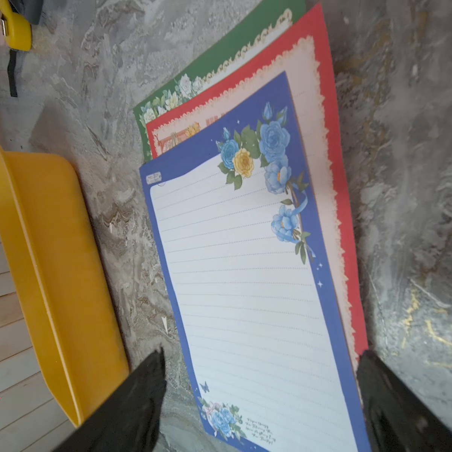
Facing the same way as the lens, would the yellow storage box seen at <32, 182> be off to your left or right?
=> left
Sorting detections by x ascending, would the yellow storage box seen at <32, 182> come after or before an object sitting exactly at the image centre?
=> before
